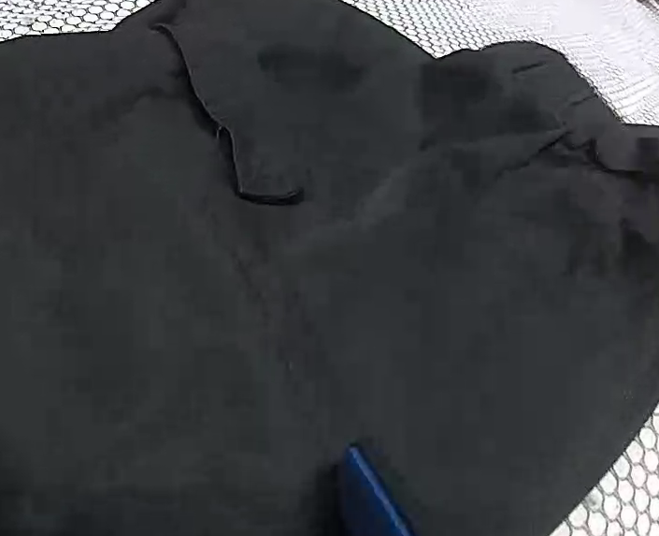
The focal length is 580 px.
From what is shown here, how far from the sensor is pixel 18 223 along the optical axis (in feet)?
0.564

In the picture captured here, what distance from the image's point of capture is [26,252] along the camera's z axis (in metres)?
0.166

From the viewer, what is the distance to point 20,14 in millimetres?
300

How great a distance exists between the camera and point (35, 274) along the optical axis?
0.163 metres

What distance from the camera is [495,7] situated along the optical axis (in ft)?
1.609

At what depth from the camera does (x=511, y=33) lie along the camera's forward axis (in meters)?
0.459

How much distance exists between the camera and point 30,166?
0.191 meters

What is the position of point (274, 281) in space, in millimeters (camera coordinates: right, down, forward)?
(-17, 4, 180)

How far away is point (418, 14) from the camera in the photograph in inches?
16.69

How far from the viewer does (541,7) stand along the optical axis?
54.2cm
